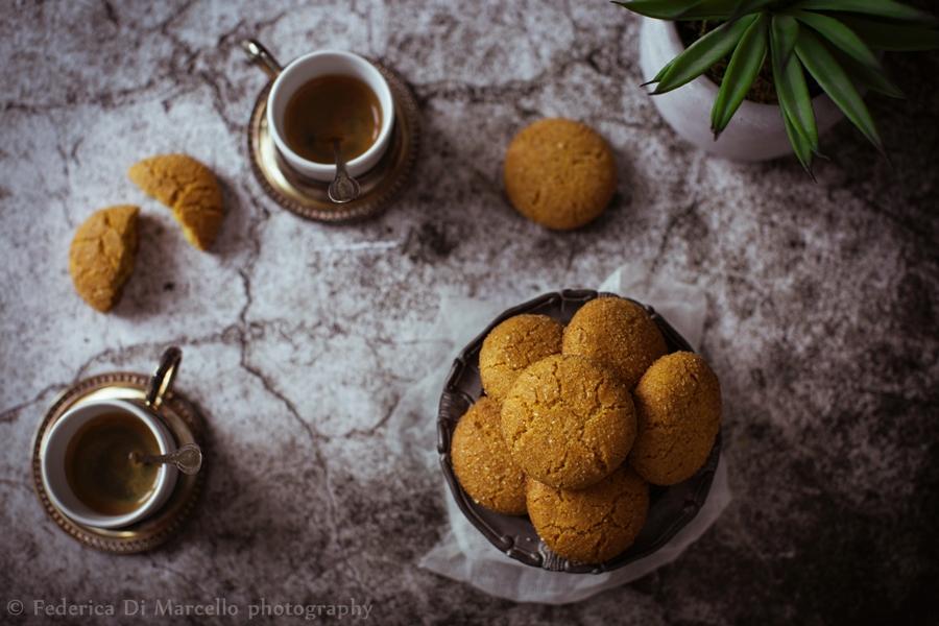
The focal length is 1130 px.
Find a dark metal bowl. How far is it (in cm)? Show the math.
Location: (521, 527)
Endpoints: (460, 352), (652, 552)
Apparent size = √((652 − 460)² + (552 − 352)²) = 277 px
Physical size ≈ 17.5 cm
Depth = focal length × physical size ÷ apparent size = 1130 × 17.5 ÷ 277 = 71.4 cm
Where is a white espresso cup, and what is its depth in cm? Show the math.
Location: (131, 412)
Endpoints: (61, 510), (179, 354)
Apparent size = √((179 − 61)² + (510 − 354)²) = 196 px
Physical size ≈ 12.9 cm
Depth = focal length × physical size ÷ apparent size = 1130 × 12.9 ÷ 196 = 74.4 cm
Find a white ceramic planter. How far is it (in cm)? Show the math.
Location: (700, 97)
Endpoints: (640, 59), (790, 149)
Apparent size = √((790 − 640)² + (149 − 59)²) = 175 px
Physical size ≈ 11.7 cm
Depth = focal length × physical size ÷ apparent size = 1130 × 11.7 ÷ 175 = 75.5 cm
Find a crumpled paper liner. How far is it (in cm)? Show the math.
Location: (462, 534)
Endpoints: (484, 591), (625, 265)
Apparent size = √((625 − 484)² + (591 − 265)²) = 355 px
Physical size ≈ 25.3 cm
Depth = focal length × physical size ÷ apparent size = 1130 × 25.3 ÷ 355 = 80.5 cm
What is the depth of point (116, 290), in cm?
80.3
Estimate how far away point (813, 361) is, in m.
0.82
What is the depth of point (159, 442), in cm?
74.9
